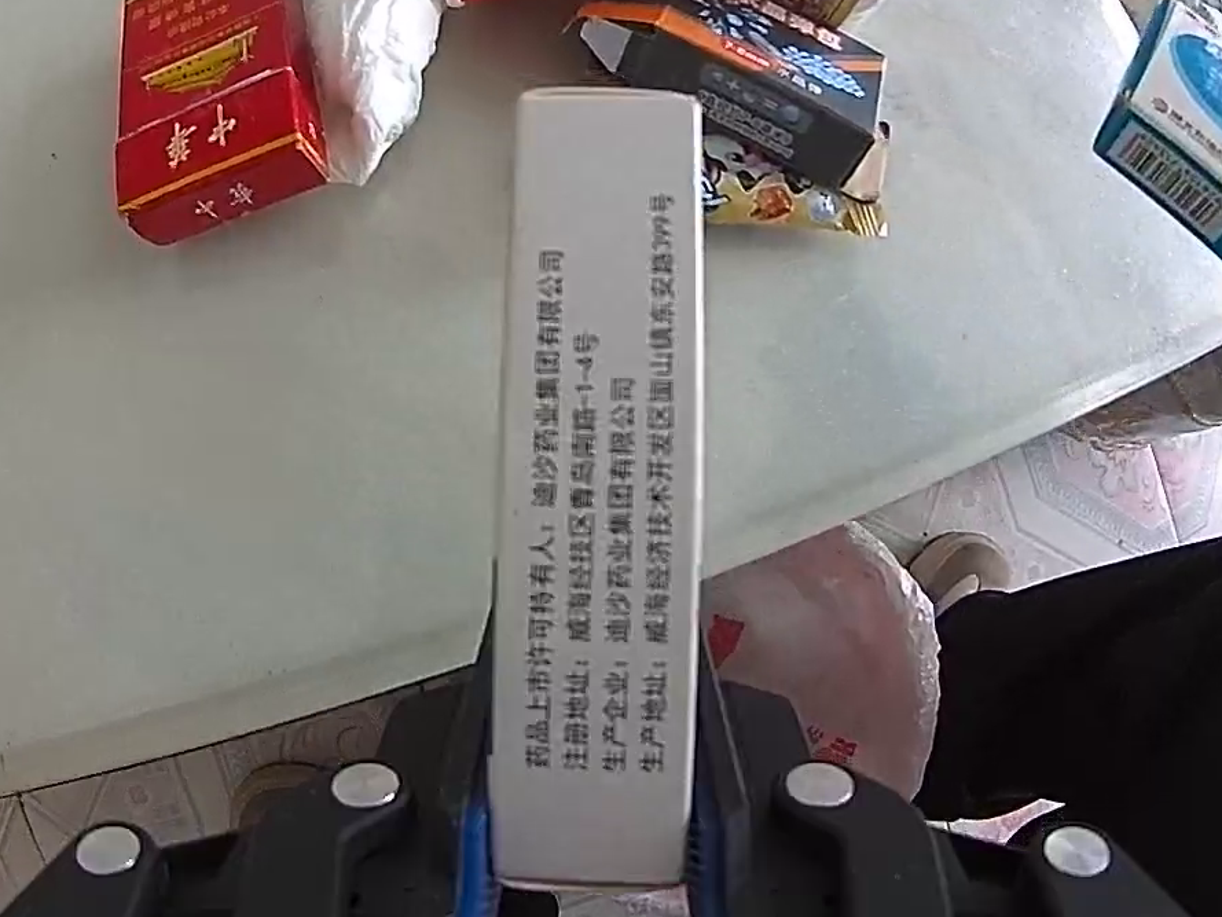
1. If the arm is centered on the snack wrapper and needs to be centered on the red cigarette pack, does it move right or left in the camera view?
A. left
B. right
A. left
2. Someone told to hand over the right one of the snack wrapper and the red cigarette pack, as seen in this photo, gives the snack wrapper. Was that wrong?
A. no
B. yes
A. no
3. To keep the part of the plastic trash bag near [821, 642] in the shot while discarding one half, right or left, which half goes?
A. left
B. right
A. left
